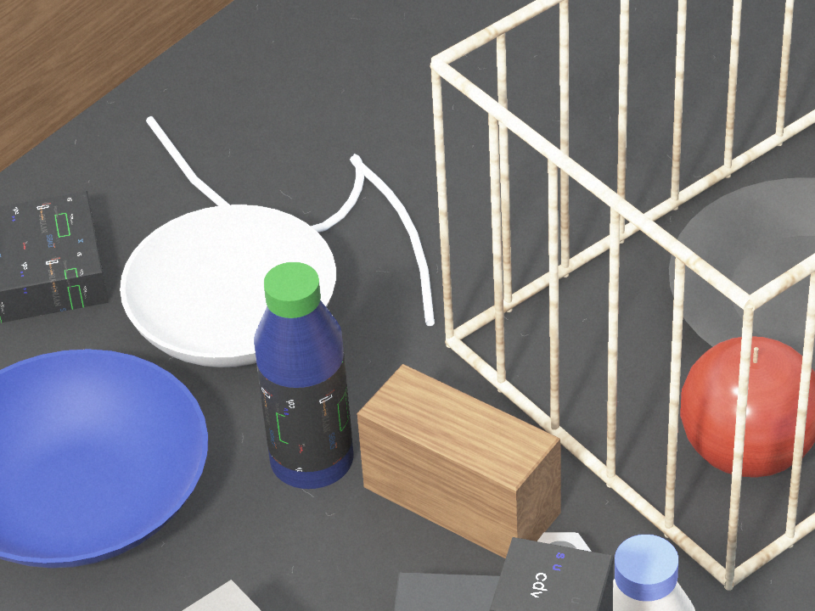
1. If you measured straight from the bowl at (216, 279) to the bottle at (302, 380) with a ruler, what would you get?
0.20 m
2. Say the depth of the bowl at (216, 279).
1.52 m
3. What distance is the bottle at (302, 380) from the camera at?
1.33 m
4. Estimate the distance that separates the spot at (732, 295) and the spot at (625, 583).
0.15 m
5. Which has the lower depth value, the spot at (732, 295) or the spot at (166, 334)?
the spot at (732, 295)
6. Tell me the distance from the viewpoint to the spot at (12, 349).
1.49 m
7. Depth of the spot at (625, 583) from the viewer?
1.15 m
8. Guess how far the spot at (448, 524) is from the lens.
1.37 m
